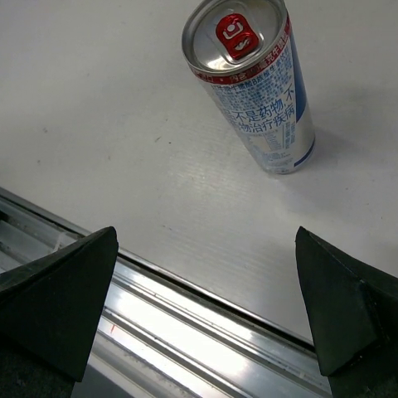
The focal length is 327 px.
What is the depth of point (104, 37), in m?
0.394
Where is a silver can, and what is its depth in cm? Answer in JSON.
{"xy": [255, 92], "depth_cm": 15.9}
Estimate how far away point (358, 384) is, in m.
0.081
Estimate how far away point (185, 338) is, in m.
0.253
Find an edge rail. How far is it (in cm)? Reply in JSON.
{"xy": [194, 333], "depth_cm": 25.2}
